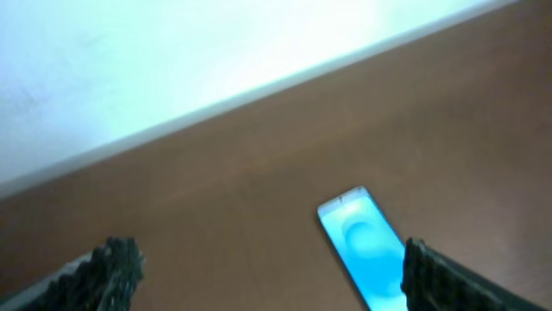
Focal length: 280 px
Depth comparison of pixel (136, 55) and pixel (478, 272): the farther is pixel (136, 55).
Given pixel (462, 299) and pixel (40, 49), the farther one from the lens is pixel (40, 49).
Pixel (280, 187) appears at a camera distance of 40 centimeters.
